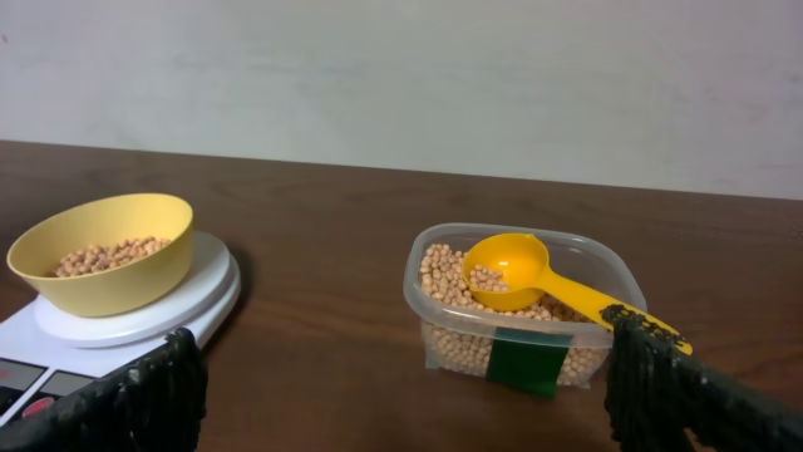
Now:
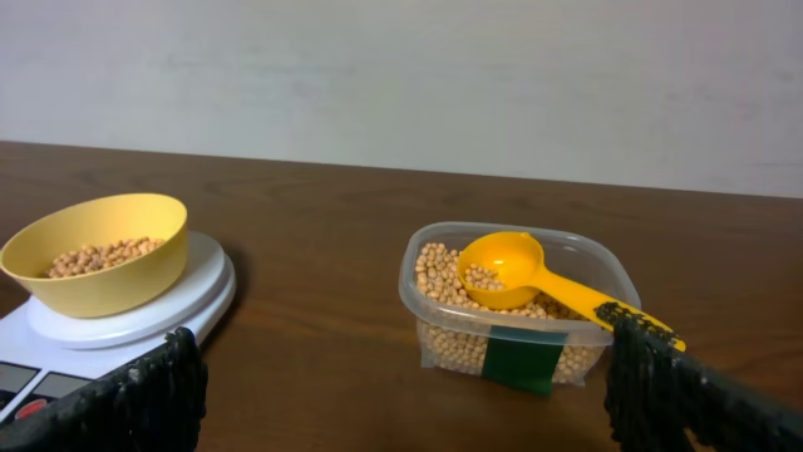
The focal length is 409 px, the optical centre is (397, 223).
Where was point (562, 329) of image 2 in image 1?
[567, 331]
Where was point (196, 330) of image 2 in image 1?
[199, 331]
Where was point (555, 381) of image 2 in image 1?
[560, 383]
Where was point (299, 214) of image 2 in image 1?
[303, 214]
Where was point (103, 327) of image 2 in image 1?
[109, 326]
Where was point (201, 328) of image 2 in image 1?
[205, 328]
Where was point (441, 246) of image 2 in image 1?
[445, 247]
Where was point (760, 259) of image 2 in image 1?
[768, 261]
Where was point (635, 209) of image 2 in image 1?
[640, 210]
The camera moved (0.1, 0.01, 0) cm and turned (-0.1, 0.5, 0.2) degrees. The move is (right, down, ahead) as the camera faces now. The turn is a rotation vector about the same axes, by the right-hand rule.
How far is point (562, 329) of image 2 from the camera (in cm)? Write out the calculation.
Same point in image 1: (567, 331)
Lens distortion: small
With the camera's turn undone = (567, 331) rotated by (0.1, -0.5, -0.2) degrees = (563, 329)
Disparity in x = 563 − 562 = 1 px, too small to triangulate
Depth ≈ 24.3 cm
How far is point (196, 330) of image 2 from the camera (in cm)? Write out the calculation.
Same point in image 1: (199, 331)
Lens distortion: small
With the camera's turn undone = (199, 331) rotated by (0.1, -0.5, -0.2) degrees = (195, 331)
Disparity in x = 195 − 196 = -1 px, too small to triangulate
Depth ≈ 29.9 cm
